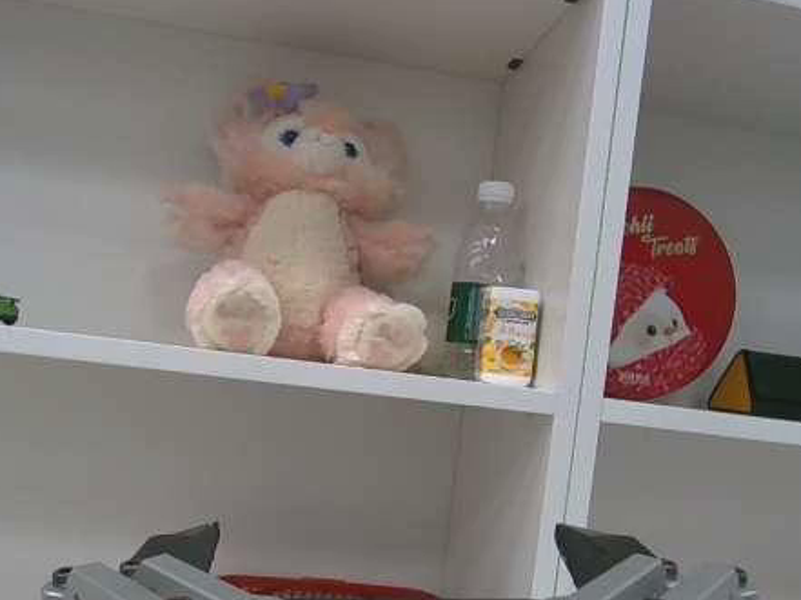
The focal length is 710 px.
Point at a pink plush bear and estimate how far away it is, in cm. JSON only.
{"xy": [304, 231], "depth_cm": 62.8}
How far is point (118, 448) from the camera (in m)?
0.73
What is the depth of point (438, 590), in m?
0.78
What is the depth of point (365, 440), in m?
0.77
